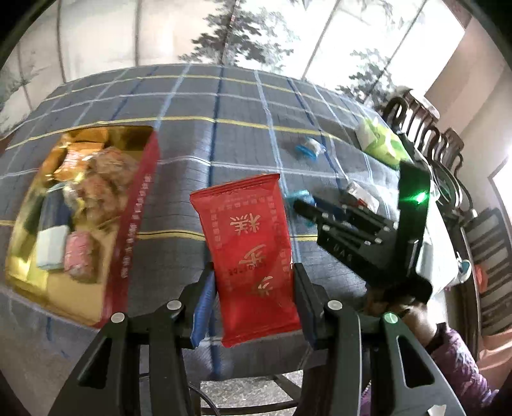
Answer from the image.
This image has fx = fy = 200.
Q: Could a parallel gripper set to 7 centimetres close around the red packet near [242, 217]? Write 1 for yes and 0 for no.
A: 1
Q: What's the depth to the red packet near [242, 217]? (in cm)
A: 11.5
